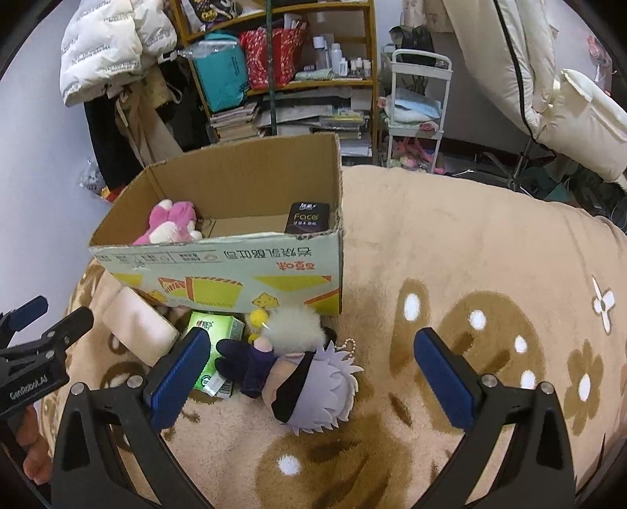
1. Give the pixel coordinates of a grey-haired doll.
(298, 382)
